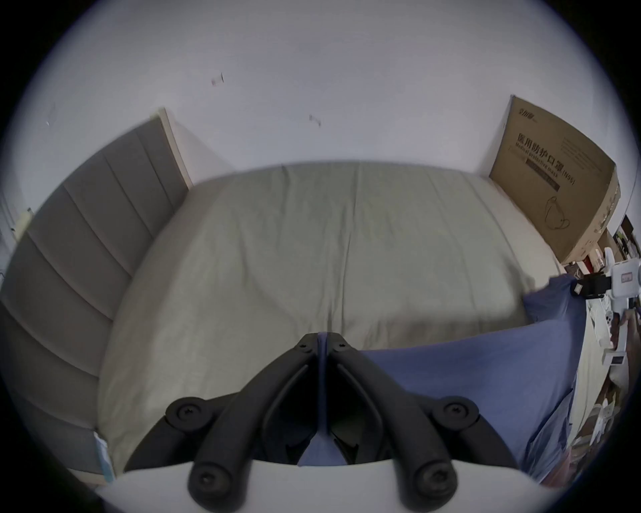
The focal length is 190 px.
Looking at the spot at x=373, y=316 and the spot at x=253, y=283, what sits nearer the lens is the spot at x=373, y=316.
The spot at x=331, y=293 sits 32.6 centimetres from the camera.
distance from the spot at x=199, y=274 to the spot at x=331, y=293 is roughly 29.2 centimetres
Between the spot at x=243, y=179 and the spot at x=199, y=274, the one that comes first in depth is the spot at x=199, y=274.
The camera's distance to the spot at x=318, y=173 comes out to 61.5 centimetres.
